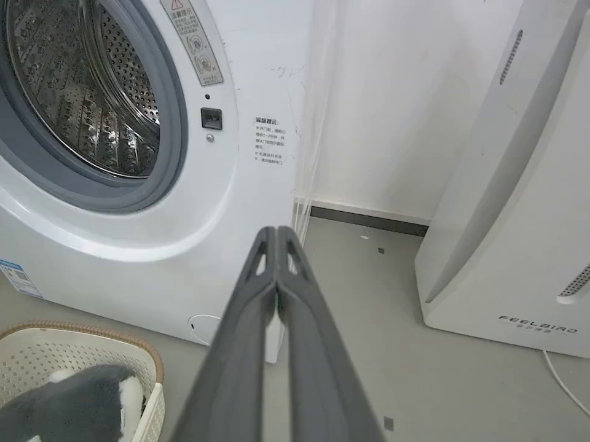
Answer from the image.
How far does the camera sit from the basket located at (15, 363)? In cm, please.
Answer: 45.3 cm
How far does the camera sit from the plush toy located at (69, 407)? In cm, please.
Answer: 39.9 cm
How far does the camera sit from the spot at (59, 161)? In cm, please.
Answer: 47.7 cm
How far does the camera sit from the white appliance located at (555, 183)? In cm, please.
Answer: 43.9 cm
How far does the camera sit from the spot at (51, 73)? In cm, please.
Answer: 45.3 cm
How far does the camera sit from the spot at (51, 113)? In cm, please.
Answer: 47.4 cm
